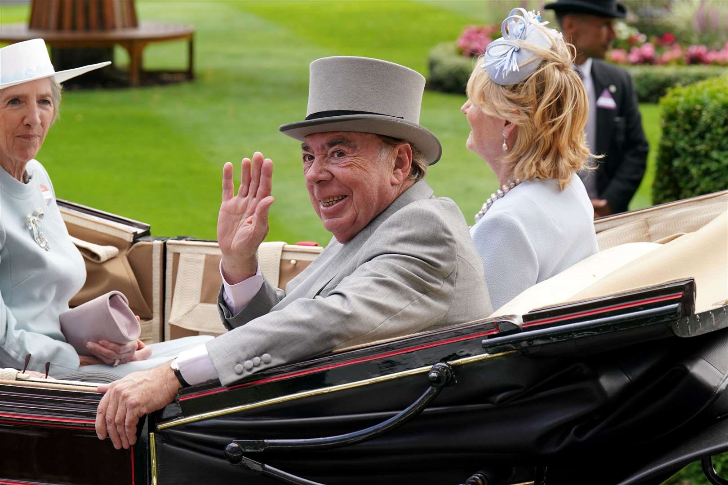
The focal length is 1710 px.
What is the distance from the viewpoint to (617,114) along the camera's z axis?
10.1 metres

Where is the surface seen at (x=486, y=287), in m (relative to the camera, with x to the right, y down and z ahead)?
(0.35, 0.13, 4.83)

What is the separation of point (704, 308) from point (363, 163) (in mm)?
1337

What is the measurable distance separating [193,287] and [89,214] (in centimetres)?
67

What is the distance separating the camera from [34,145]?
5883 mm

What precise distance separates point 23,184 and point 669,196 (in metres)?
6.62

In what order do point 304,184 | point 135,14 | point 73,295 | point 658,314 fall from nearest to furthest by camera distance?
point 658,314 < point 73,295 < point 304,184 < point 135,14

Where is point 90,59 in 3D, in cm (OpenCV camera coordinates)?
(-418, -281, 2606)

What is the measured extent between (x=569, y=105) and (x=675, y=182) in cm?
618

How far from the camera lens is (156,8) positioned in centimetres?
4097

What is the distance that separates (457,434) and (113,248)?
142 inches

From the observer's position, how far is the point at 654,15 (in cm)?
3259

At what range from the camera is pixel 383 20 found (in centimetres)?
3762

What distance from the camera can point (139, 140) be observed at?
19625 mm

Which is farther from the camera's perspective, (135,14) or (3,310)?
(135,14)

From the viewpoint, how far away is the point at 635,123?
10.3 metres

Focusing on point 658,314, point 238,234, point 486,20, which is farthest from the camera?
point 486,20

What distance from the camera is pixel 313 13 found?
40219 mm

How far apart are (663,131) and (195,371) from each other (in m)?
7.83

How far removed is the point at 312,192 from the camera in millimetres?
4984

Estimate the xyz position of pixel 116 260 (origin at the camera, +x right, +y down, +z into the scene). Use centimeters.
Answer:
(-105, 8, 721)

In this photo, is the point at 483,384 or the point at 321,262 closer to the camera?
the point at 483,384

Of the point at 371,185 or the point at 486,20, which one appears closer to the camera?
the point at 371,185
